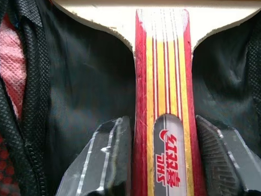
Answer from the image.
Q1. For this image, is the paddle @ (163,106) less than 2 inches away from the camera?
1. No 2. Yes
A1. 1

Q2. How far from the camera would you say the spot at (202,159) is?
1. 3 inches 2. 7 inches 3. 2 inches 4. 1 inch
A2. 1

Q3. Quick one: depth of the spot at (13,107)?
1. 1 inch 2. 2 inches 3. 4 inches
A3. 3

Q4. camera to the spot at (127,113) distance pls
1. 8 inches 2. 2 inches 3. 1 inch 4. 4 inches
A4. 4

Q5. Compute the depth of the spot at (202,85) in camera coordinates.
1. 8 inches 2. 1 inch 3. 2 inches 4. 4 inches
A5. 4

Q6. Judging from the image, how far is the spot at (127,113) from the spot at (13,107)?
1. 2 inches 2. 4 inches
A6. 1

